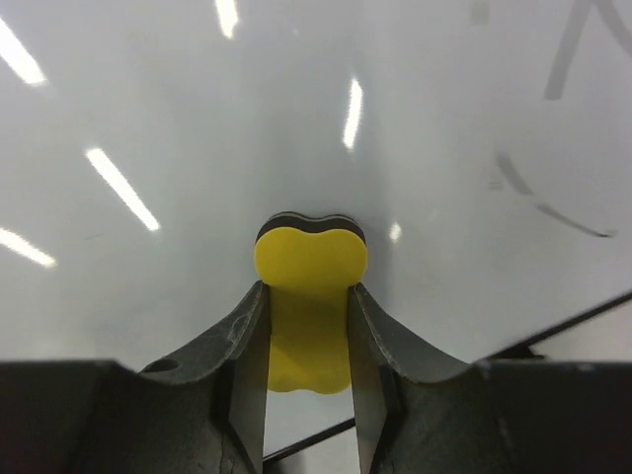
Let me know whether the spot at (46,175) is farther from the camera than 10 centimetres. Yes.
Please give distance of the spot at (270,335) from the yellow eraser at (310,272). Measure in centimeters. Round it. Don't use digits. Three centimetres.
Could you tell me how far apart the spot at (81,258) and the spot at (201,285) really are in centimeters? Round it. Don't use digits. Five centimetres.
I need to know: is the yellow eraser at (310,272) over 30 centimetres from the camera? No.
